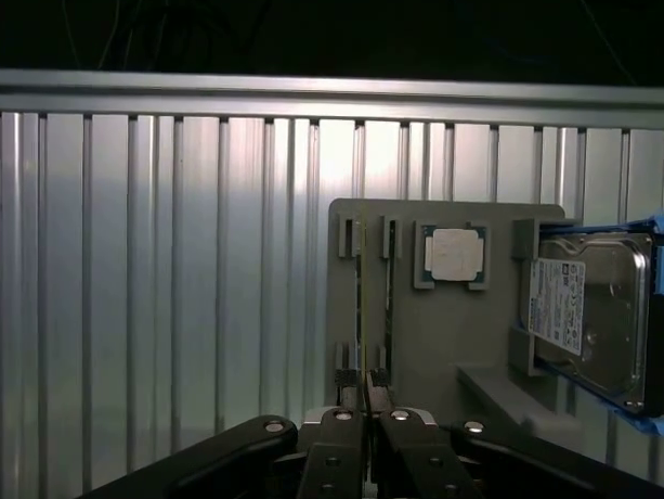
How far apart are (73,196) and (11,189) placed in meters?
0.056

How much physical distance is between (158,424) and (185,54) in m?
1.089

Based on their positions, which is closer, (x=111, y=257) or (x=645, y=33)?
(x=111, y=257)

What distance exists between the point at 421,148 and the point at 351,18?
37.07 inches

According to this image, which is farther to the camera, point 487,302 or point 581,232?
point 487,302

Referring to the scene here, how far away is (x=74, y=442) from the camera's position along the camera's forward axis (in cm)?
37.8

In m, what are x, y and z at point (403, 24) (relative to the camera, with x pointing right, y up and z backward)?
(0.194, 0.612, -1.155)

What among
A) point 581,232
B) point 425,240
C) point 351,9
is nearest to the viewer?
point 581,232

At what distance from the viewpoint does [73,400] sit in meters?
0.377

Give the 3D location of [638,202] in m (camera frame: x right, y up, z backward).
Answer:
(0.277, 0.043, -0.380)

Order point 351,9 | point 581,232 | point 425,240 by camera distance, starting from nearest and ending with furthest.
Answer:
point 581,232 < point 425,240 < point 351,9

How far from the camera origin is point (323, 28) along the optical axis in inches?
45.33

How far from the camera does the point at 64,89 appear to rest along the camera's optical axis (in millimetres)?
375

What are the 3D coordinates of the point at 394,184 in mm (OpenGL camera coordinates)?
(55, 57, -377)

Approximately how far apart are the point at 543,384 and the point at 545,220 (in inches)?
5.87

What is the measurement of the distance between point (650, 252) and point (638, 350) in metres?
0.054

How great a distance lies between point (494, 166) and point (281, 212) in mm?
194

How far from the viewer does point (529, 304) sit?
1.146 ft

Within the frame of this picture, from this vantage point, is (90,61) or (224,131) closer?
(224,131)

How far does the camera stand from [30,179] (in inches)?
14.74

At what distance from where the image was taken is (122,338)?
37.7 cm

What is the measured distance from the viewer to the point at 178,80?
0.372 meters

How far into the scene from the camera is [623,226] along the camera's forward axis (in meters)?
0.246
